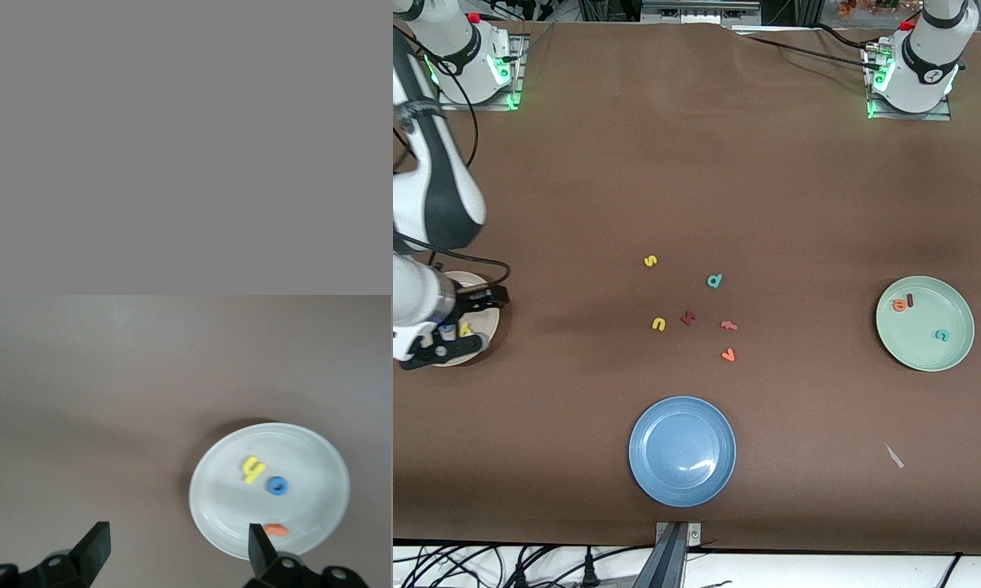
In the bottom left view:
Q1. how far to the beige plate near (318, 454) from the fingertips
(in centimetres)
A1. The straight-line distance between the gripper tips and the beige plate near (318, 454) is 21 centimetres.

